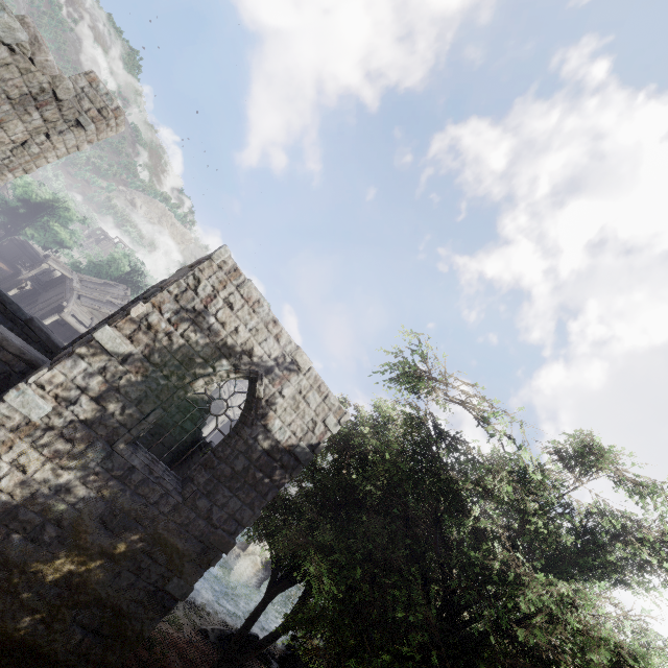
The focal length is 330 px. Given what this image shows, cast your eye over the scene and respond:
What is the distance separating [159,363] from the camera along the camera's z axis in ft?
24.1

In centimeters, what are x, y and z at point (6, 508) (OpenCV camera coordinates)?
(-610, 326, 622)

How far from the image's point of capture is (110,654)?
24.1 feet

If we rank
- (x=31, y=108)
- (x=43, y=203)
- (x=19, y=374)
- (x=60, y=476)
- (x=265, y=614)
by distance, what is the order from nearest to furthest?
(x=60, y=476) < (x=19, y=374) < (x=31, y=108) < (x=265, y=614) < (x=43, y=203)

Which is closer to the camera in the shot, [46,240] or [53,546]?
[53,546]

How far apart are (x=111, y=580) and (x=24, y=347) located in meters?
5.38

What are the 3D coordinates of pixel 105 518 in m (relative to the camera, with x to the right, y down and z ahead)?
(-4.84, 3.91, 7.09)

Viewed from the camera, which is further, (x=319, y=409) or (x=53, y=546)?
(x=319, y=409)

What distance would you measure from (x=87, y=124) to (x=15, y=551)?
36.4 ft

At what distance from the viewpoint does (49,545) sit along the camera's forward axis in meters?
6.62

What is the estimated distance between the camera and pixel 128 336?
7004 millimetres

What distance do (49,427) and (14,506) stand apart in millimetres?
1543

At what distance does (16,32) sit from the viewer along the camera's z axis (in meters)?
6.30

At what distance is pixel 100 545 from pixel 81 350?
13.7 ft

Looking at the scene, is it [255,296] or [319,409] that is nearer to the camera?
[255,296]

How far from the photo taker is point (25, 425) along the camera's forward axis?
626 centimetres

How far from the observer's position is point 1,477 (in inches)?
242

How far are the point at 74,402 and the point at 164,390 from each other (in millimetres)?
1594

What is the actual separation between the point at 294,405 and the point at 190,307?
148 inches

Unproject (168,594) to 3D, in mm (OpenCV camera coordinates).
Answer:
(-3912, 6158, 7898)

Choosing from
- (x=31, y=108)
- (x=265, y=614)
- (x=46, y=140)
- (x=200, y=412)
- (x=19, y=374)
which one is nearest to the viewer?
(x=19, y=374)

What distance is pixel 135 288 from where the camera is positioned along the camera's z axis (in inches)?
1817

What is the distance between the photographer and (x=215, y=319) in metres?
7.90
